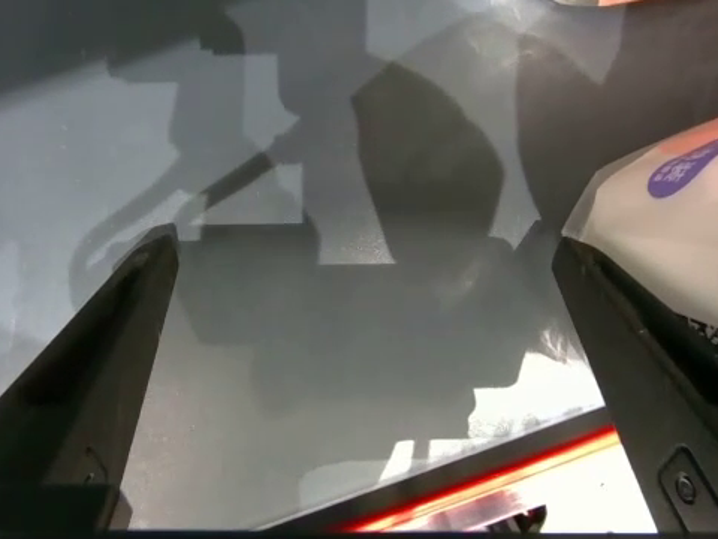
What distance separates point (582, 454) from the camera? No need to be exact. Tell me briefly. Close to 6 inches.
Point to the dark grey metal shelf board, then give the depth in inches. (302, 375), 5 inches
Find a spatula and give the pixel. I can't answer that: there isn't a spatula in the photo.
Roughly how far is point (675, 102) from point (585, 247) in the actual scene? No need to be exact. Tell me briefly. About 2 inches apart.
